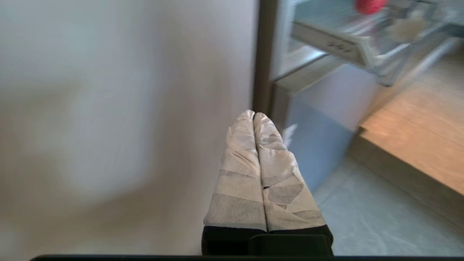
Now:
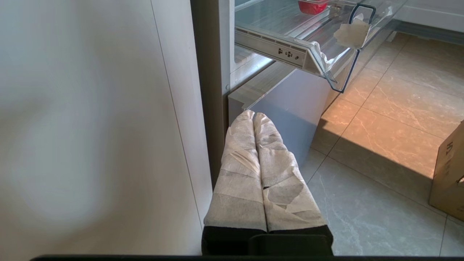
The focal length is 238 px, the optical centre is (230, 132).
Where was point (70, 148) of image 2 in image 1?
[148, 103]
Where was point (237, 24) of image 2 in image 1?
[294, 17]
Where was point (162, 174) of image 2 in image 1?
[209, 144]
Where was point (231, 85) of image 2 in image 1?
[280, 73]
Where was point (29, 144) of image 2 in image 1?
[123, 92]
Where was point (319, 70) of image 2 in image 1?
[368, 64]
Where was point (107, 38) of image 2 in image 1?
[191, 15]
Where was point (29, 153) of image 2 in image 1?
[122, 100]
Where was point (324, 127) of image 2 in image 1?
[362, 135]
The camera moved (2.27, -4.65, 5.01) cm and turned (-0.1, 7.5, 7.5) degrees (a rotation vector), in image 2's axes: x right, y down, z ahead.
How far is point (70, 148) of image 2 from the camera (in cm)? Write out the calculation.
In image 1: (148, 103)
Lens distortion: small
Corrected for the turn = (148, 103) rotated by (0.1, -7.5, -7.5) degrees = (108, 115)
Shift in x = 108 − 70 = 38 px
Pixels from centre = 108 − 230 = -122 px
Depth = (focal length × move right − pixels from centre × move ahead) ÷ shift = (238 × 2.27 − (-122) × 5.01) ÷ 38 = (540.26 − (-611.22)) ÷ 38 = 1151.48 ÷ 38 = 30.3 cm
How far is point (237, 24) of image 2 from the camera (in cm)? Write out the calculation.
In image 1: (294, 17)
Lens distortion: small
Corrected for the turn = (294, 17) rotated by (0.1, -7.5, -7.5) degrees = (247, 14)
Shift in x = 247 − 237 = 10 px
Pixels from centre = 247 − 230 = 17 px
Depth = (focal length × move right − pixels from centre × move ahead) ÷ shift = (238 × 2.27 − 17 × 5.01) ÷ 10 = (540.26 − 85.17) ÷ 10 = 455.09 ÷ 10 = 45.5 cm
